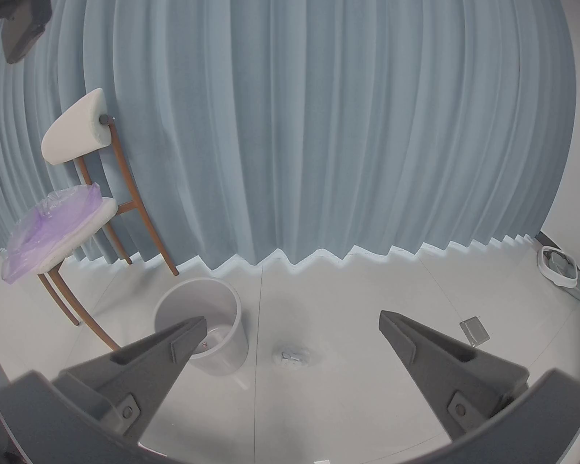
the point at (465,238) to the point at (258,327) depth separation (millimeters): 172
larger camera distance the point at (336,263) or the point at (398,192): point at (336,263)
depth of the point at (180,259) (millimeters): 801
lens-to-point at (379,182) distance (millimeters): 638
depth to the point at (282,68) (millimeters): 431
